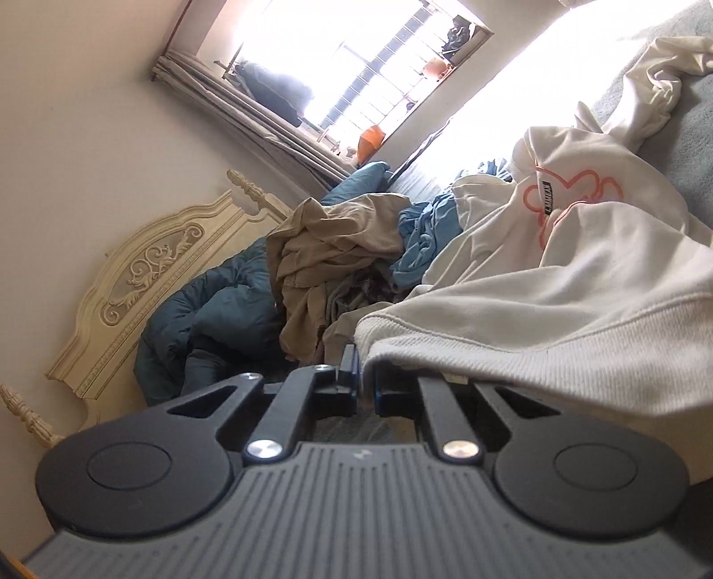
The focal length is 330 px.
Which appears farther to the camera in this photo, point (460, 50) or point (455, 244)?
point (460, 50)

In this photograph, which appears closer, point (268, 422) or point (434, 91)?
point (268, 422)

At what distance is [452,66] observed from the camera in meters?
1.91

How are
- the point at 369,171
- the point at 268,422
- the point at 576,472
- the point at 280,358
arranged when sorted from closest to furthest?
the point at 576,472, the point at 268,422, the point at 280,358, the point at 369,171

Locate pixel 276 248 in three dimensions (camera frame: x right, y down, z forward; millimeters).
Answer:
(-228, -72, 862)

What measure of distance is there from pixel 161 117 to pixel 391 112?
1.96 meters

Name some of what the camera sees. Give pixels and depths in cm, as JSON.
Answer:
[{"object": "carved cream headboard", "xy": [147, 276], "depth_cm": 128.6}]

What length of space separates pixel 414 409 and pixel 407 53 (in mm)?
3079

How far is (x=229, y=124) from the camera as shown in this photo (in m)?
2.24

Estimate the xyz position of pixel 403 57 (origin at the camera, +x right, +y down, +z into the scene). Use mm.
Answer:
(363, -1908, 2445)

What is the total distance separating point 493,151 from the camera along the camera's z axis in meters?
0.68

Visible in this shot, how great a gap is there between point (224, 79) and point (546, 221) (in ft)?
8.88

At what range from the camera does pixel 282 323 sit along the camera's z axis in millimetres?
932

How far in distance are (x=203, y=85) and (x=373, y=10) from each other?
1575mm

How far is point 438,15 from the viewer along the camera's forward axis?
213.2 centimetres

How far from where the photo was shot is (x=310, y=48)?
246.2cm

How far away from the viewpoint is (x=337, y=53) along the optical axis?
251.4 cm

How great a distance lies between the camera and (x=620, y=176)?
24.3 centimetres
